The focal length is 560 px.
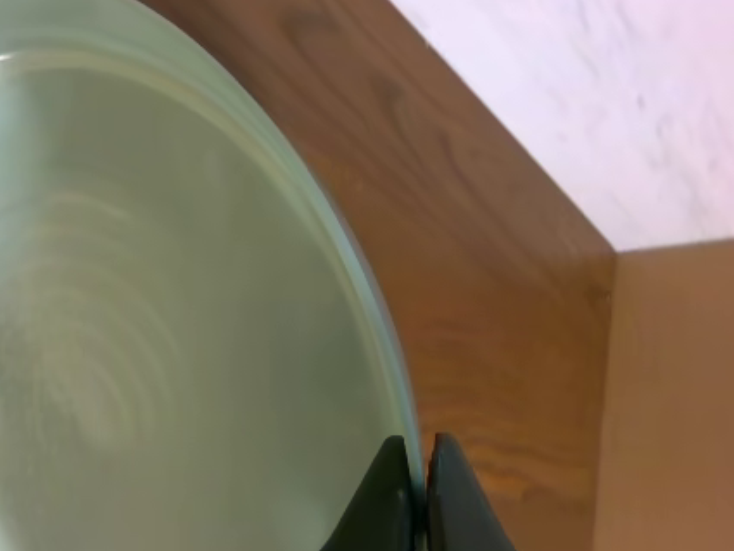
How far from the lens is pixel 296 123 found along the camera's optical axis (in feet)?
1.236

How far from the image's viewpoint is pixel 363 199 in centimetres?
41.4

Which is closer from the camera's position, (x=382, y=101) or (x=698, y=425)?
(x=382, y=101)

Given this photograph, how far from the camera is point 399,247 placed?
43.6cm

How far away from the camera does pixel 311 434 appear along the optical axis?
122mm

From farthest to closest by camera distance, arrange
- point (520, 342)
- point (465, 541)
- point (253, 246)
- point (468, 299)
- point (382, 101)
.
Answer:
1. point (520, 342)
2. point (468, 299)
3. point (382, 101)
4. point (253, 246)
5. point (465, 541)

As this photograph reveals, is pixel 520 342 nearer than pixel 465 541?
No

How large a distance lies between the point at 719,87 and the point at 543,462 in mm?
384

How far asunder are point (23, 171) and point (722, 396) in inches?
26.30

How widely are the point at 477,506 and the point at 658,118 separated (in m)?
0.532

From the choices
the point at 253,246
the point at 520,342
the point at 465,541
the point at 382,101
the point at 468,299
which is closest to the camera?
the point at 465,541

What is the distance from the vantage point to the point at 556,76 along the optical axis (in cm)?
48.8

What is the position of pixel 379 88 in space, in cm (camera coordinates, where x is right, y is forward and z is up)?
(1.0, 43.9, 14.6)

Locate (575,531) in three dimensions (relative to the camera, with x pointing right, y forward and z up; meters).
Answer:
(0.227, 0.587, -0.277)

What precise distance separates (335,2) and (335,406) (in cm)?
37.4

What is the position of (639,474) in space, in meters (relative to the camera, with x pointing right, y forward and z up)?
(0.311, 0.612, -0.227)

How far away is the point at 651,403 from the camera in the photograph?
632 millimetres

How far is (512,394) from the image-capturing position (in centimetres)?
52.5

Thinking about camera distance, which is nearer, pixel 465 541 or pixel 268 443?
pixel 465 541

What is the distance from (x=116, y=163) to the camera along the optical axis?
13.7 centimetres

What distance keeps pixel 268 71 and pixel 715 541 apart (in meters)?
0.604

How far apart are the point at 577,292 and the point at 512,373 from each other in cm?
18.0

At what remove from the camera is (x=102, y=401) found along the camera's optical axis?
0.145 meters
